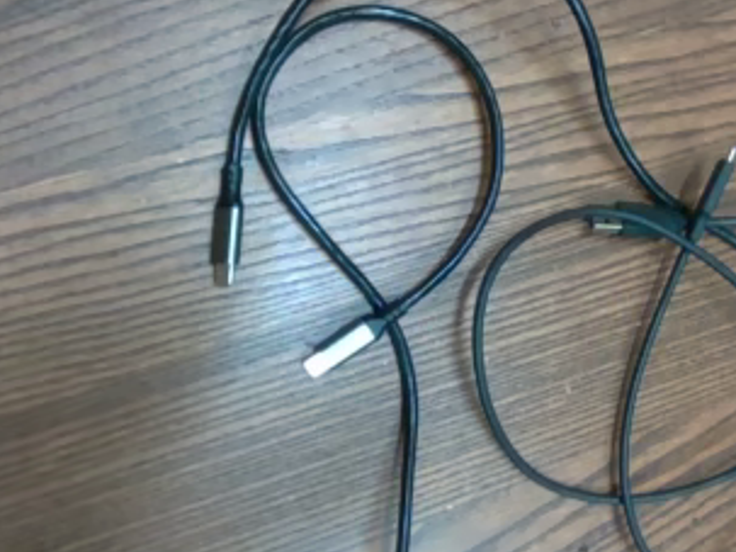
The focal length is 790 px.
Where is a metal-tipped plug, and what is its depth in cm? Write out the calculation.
Location: (360, 334)
Edge pixels: (307, 368), (378, 321)
Size in pixels = sqrt((378 - 307)^2 + (368 - 321)^2) = 85 px
Physical size: about 3.2 cm
Distance = focal length * physical size / size in pixels = 790 * 3.2 / 85 = 29.7 cm
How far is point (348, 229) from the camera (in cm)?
30.3
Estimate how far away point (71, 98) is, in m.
0.27
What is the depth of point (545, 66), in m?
0.32
